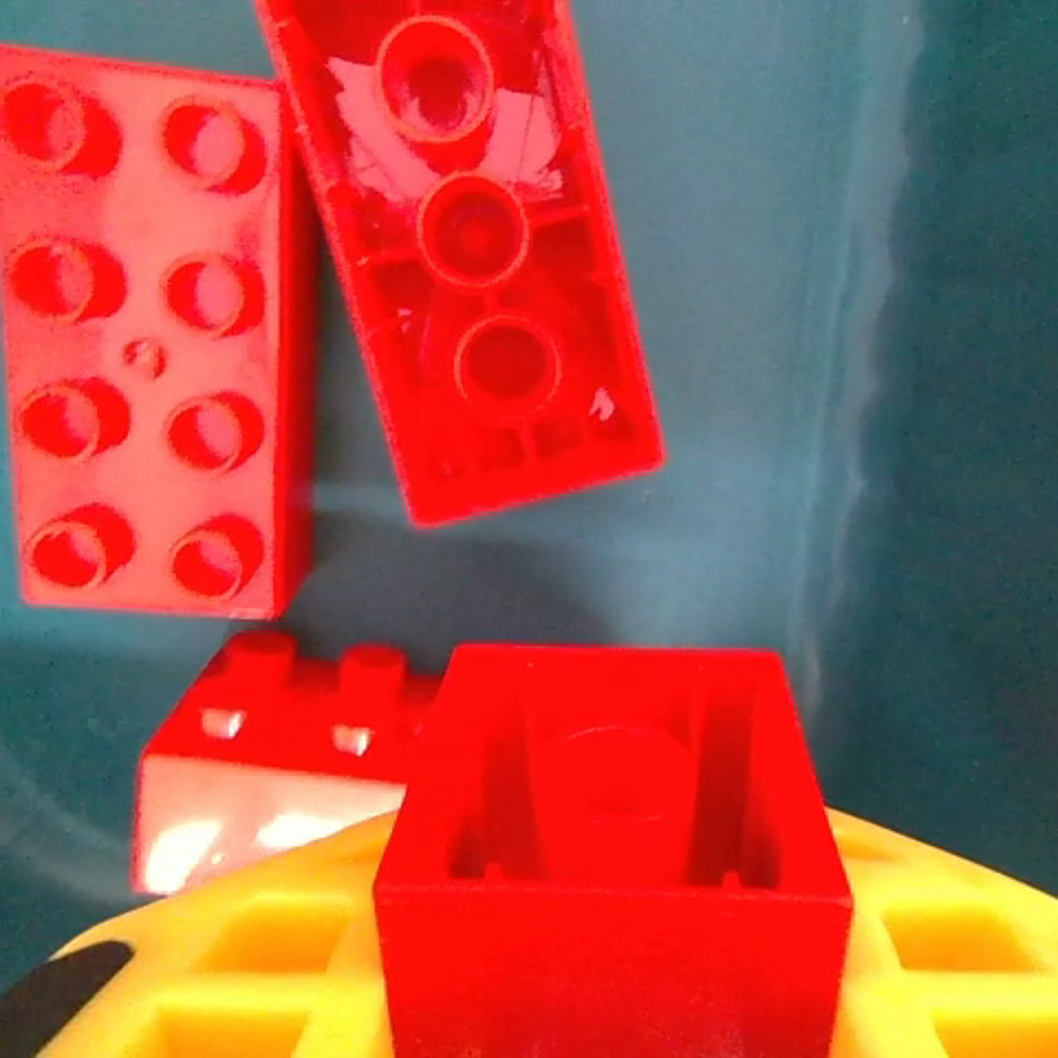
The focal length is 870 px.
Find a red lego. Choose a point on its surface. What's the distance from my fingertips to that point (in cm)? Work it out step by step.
Where the fingertips would meet: pixel (608, 851), depth ~ 9.4 cm
Red lego: pixel (155, 219), depth ~ 9.8 cm
Forward = object depth - fingertip depth = 9.8 - 9.4 = 0.4 cm
Right of the fingertips ~ -5.1 cm
Down from the fingertips ~ -7.0 cm
Distance = sqrt(forward**2 + right**2 + down**2) = sqrt(0.4**2 + (-5.1)**2 + (-7.0)**2) = 8.7 cm
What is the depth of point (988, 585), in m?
0.11
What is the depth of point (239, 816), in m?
0.10
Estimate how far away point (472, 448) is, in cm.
10.7
